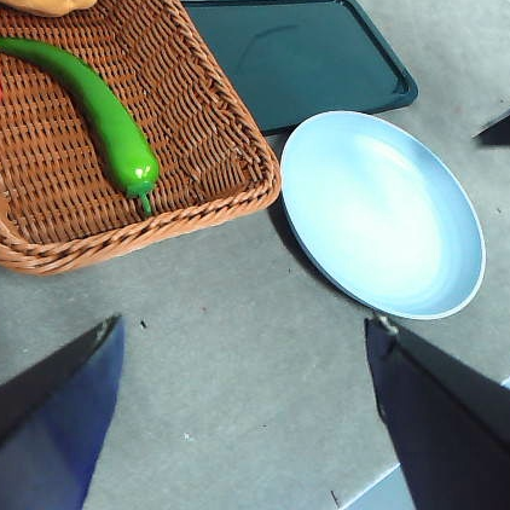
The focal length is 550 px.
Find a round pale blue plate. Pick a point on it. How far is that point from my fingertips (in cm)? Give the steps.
Where the fingertips would meet: at (251, 352), depth ≈ 12.3 cm
Round pale blue plate: at (381, 216), depth ≈ 47.9 cm
Ahead = object depth − fingertip depth = 47.9 − 12.3 = 35.6 cm
Right of the fingertips ≈ 11.6 cm
Down from the fingertips ≈ -3.3 cm
Total distance = √(ahead² + right² + down²) = √(35.6² + 11.6² + (-3.3)²) = 37.6 cm
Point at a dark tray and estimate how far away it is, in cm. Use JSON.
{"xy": [301, 56], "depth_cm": 54.3}
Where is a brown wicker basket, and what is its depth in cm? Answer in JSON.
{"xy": [40, 207], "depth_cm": 34.2}
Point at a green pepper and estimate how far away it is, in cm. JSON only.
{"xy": [132, 162], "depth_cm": 35.2}
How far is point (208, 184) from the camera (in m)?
0.40
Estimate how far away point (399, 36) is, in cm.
64.6
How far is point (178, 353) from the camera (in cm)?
34.2
